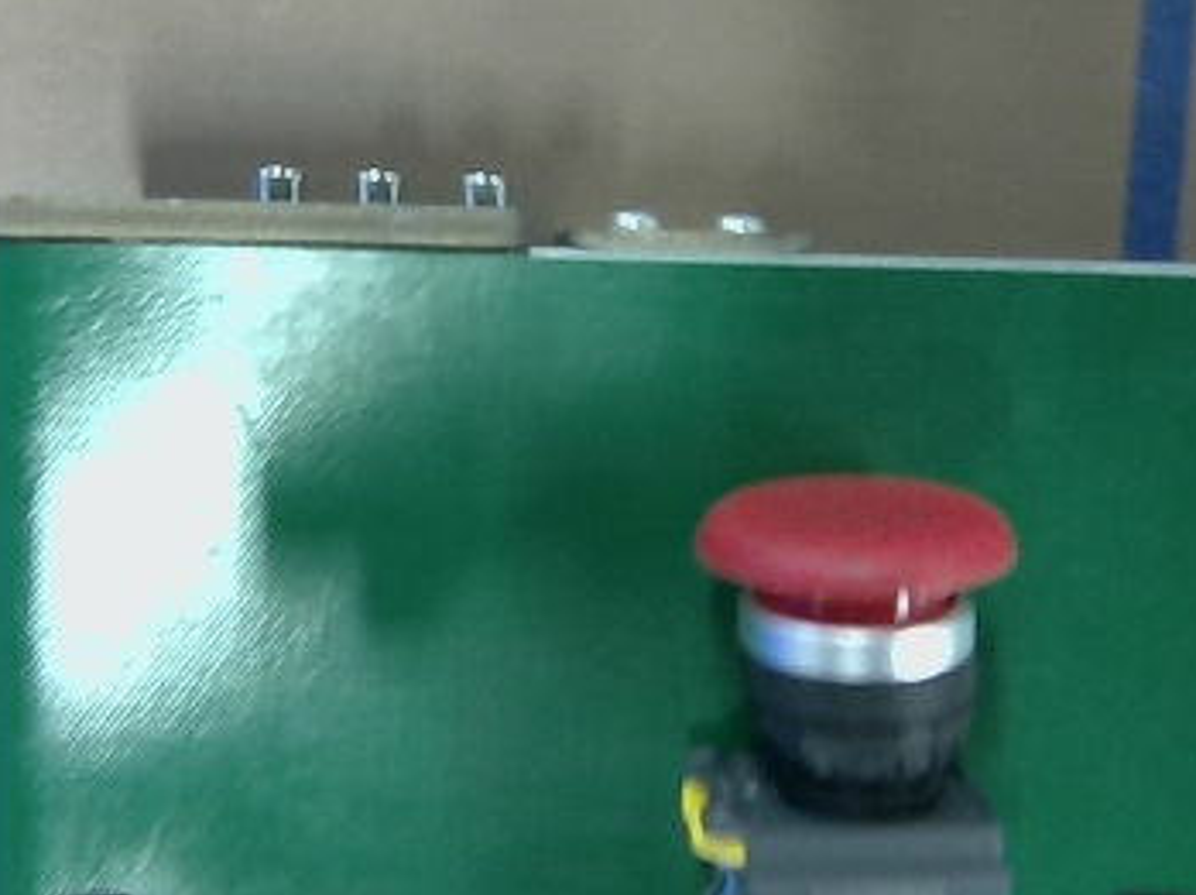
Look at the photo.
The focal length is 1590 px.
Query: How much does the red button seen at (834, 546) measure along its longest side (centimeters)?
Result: 4.4cm
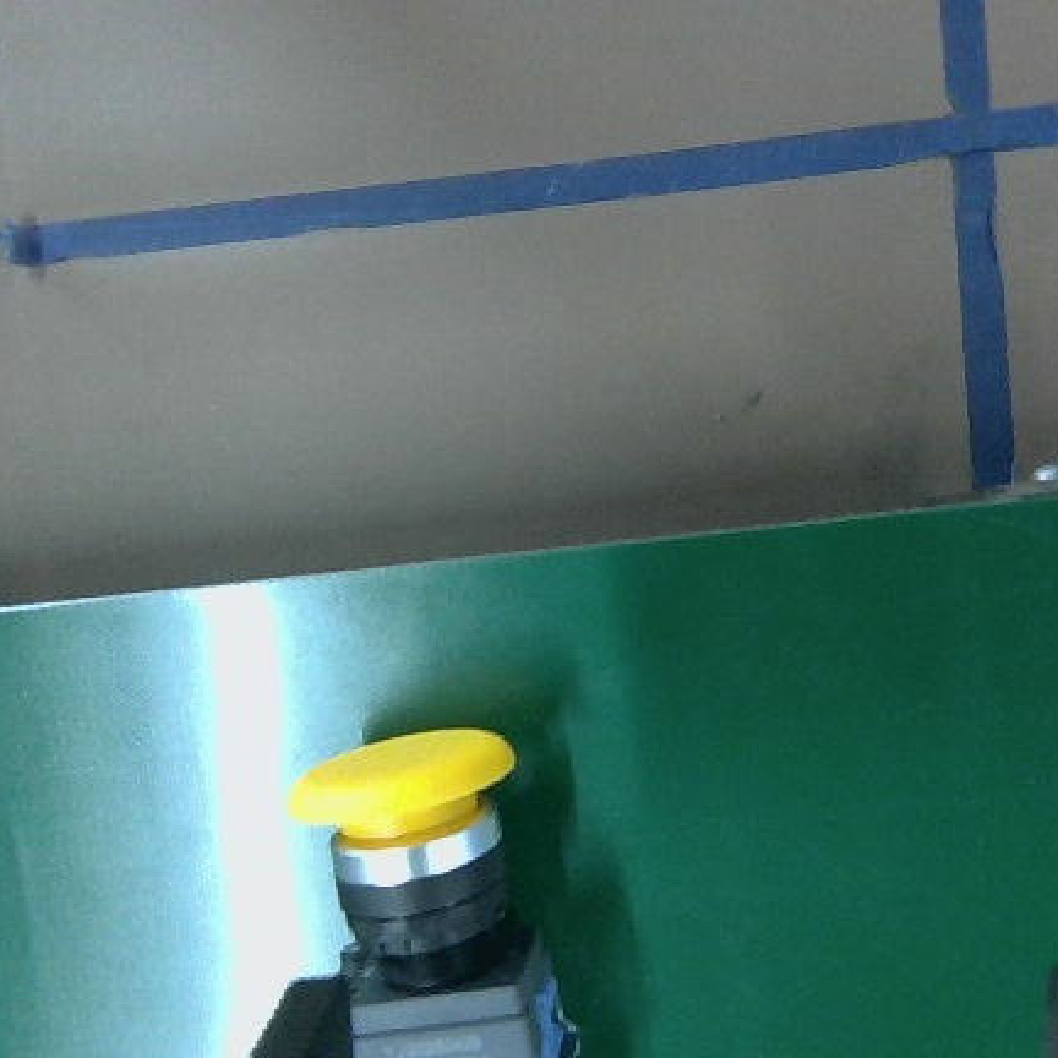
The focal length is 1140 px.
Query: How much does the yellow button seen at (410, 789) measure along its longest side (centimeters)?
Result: 4.0cm
